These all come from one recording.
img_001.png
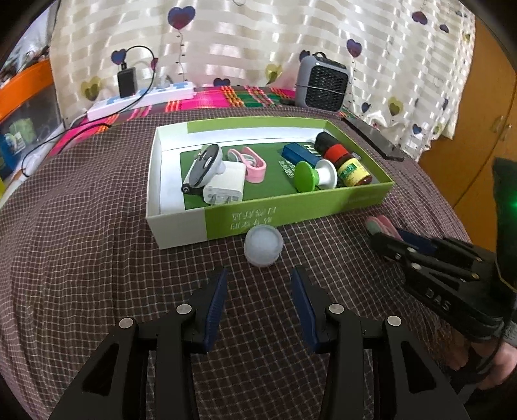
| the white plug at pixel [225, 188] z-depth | 15.6 centimetres |
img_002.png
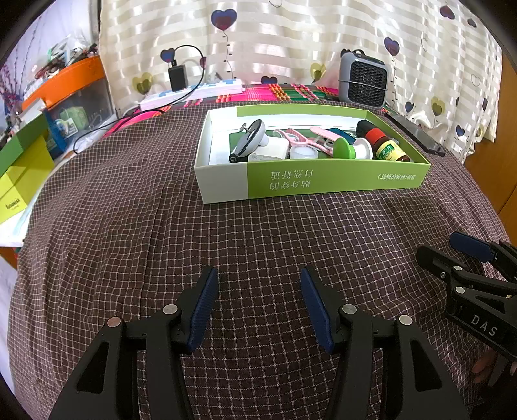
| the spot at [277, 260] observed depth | 12.9 centimetres |
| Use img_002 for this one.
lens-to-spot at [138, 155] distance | 22.7 centimetres |
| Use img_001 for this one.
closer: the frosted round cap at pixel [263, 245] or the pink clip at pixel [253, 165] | The frosted round cap |
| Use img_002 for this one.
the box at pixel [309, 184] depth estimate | 15.5 centimetres |
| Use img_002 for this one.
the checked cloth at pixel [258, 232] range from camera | 14.3 centimetres |
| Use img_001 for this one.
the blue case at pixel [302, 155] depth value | 21.3 centimetres |
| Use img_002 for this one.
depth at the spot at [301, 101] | 34.1 centimetres |
